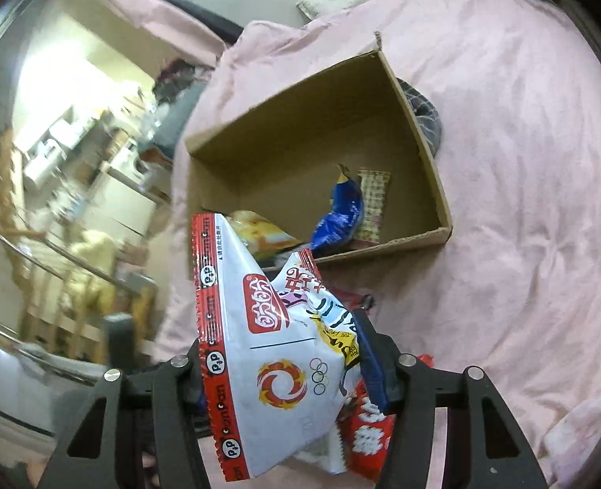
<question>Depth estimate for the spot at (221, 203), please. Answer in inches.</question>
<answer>13.4 in</answer>
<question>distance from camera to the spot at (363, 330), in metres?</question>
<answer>0.097 m</answer>
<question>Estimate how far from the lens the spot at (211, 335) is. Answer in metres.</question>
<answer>0.072 m</answer>
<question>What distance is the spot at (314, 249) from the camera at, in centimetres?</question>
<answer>22.1 cm</answer>
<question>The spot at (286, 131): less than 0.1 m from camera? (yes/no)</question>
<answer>no</answer>
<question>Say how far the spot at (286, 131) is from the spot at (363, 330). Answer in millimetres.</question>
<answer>270 mm</answer>
